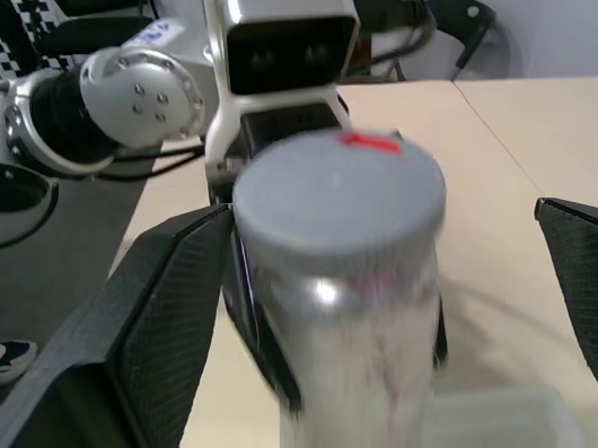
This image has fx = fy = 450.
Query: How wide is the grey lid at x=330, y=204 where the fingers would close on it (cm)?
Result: That'd be about 4.5 centimetres.
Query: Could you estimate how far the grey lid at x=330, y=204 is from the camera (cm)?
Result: Roughly 8.8 centimetres.
